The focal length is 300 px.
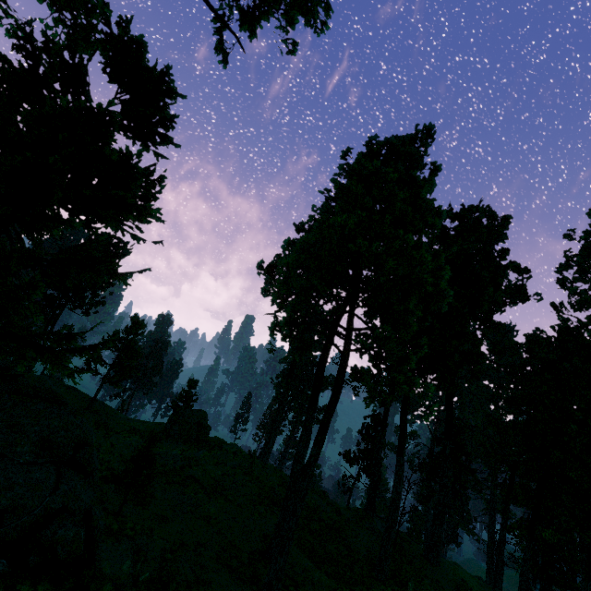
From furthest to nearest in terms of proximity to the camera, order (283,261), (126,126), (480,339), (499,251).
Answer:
1. (499,251)
2. (480,339)
3. (283,261)
4. (126,126)

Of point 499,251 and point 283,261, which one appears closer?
point 283,261

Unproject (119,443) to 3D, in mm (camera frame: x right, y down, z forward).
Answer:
(-16018, 13495, 26906)

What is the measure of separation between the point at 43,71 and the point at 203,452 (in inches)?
1091

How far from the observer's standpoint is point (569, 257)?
35031 mm

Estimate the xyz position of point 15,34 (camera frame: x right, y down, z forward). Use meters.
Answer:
(-6.95, -6.47, 7.32)

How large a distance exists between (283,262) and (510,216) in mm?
40891

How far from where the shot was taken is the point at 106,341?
30.8ft

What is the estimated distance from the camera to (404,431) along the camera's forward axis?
22062mm

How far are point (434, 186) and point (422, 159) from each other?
2.43 m

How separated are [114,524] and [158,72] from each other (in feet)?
50.5

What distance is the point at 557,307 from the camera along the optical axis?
3105 cm

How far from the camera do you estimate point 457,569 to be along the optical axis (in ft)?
95.3

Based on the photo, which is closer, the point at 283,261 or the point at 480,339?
the point at 283,261

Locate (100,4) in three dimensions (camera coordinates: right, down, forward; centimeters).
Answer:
(-579, -864, 877)

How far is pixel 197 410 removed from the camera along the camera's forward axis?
3422cm

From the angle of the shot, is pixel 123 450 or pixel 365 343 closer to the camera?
pixel 365 343

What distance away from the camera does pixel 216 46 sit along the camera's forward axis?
25812 millimetres

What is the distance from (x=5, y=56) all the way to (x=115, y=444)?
28.8 meters

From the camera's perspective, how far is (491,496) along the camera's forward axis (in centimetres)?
6862

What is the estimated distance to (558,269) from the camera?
1396 inches

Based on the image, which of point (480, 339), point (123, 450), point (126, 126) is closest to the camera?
point (126, 126)

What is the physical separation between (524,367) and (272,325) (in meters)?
45.7
